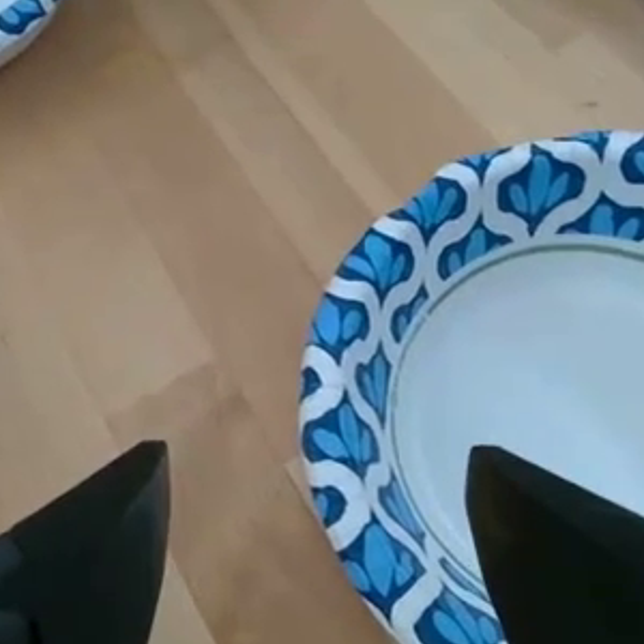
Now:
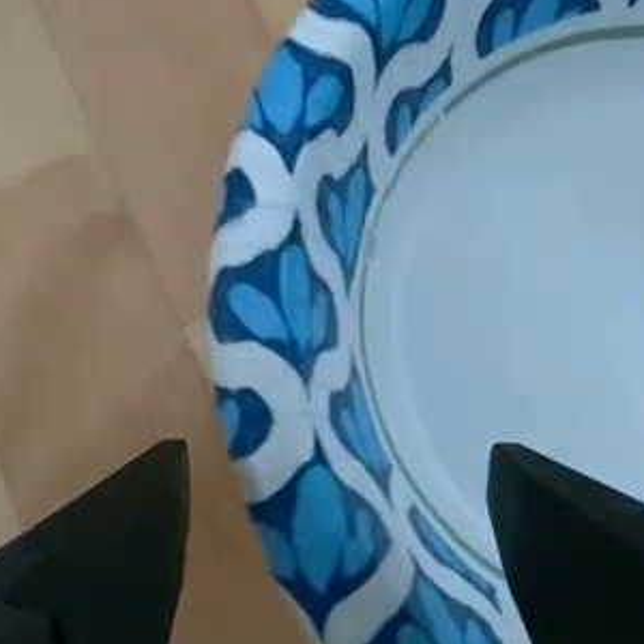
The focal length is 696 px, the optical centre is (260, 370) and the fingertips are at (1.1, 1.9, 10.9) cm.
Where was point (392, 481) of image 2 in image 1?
[426, 541]
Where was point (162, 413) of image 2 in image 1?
[276, 522]
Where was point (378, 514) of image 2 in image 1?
[416, 555]
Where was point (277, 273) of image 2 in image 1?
[338, 421]
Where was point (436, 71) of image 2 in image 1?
[417, 293]
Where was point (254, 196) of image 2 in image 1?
[320, 380]
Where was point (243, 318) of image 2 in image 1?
[322, 447]
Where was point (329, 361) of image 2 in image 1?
[375, 470]
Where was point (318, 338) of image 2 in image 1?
[367, 455]
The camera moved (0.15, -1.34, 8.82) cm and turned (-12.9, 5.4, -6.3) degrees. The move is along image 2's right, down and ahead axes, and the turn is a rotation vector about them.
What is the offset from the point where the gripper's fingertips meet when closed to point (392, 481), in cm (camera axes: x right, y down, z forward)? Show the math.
In image 1: (426, 541)
Lens distortion: small
Without the rotation = (426, 541) rotated by (12.9, -5.4, 6.3) degrees = (344, 392)
Disparity in y = 392 - 481 = -89 px
Pixels from centre = 392 - 370 = 22 px
Depth = (focal length * move down - pixels from centre * move ahead) / disparity = (696 * (-1.34) - 22 * 8.82) / (-89) = (-932.64 - 194.04) / (-89) = -1126.68 / (-89) = 12.7 cm
Right of the camera = (x - centre x) * depth / focal length = (392 - 260) * 12.7 / 696 = 2.4 cm
Down from the camera = (y - centre y) * depth / focal length = (481 - 370) * 12.7 / 696 = 2.0 cm
Offset = (right, down, depth) - fingertips = (2.4, 2.0, 12.7) - (1.1, 1.9, 10.9) = (1.3, 0.1, 1.8) cm
Would closing now pinch that exact spot? no
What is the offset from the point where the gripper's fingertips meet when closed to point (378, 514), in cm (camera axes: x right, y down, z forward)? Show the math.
In image 1: (416, 555)
Lens distortion: small
Without the rotation = (416, 555) rotated by (12.9, -5.4, 6.3) degrees = (332, 404)
Disparity in y = 404 - 514 = -110 px
Pixels from centre = 404 - 370 = 34 px
Depth = (focal length * move down - pixels from centre * move ahead) / disparity = (696 * (-1.34) - 34 * 8.82) / (-110) = (-932.64 - 299.88) / (-110) = -1232.52 / (-110) = 11.2 cm
Right of the camera = (x - centre x) * depth / focal length = (378 - 260) * 11.2 / 696 = 1.9 cm
Down from the camera = (y - centre y) * depth / focal length = (514 - 370) * 11.2 / 696 = 2.3 cm
Offset = (right, down, depth) - fingertips = (1.9, 2.3, 11.2) - (1.1, 1.9, 10.9) = (0.8, 0.4, 0.3) cm
Would closing now pinch that exact spot? yes
